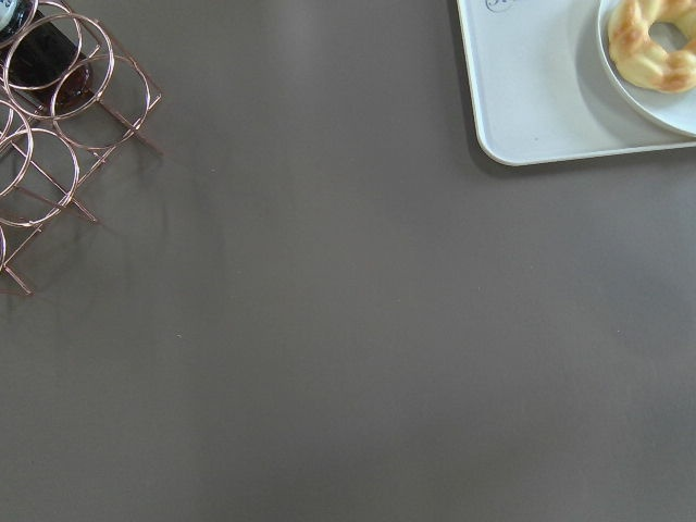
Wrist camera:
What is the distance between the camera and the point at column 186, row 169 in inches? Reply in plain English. The point at column 186, row 169 sits about 18.7 inches away.
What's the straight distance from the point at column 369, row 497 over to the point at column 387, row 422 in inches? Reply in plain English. ~2.4 inches
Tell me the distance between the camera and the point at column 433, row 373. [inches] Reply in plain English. I'd estimate 16.9 inches.
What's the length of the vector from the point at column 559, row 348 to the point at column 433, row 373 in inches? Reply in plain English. Estimated: 4.3 inches.
